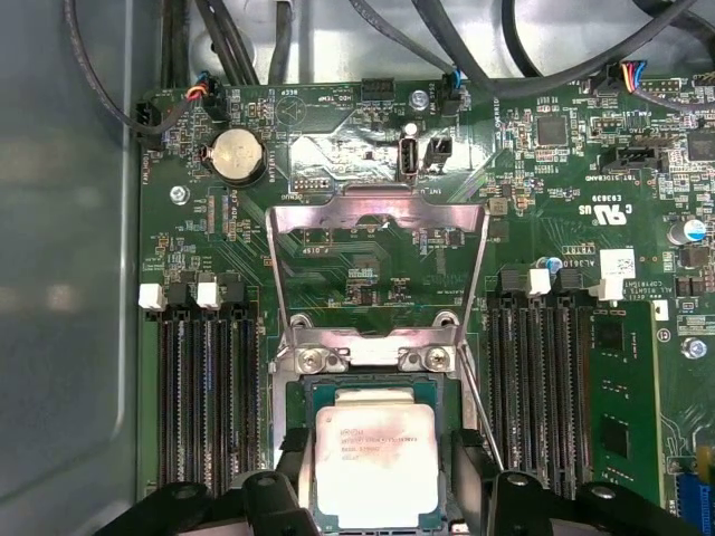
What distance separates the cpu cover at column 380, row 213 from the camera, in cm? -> 16.8 cm
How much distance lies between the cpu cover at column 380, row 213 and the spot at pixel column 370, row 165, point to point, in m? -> 0.020 m
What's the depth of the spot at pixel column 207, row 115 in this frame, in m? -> 0.176 m
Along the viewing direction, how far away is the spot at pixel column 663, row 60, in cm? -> 18.4 cm
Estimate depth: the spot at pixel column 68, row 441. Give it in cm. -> 13.4 cm
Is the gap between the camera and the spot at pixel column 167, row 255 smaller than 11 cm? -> no
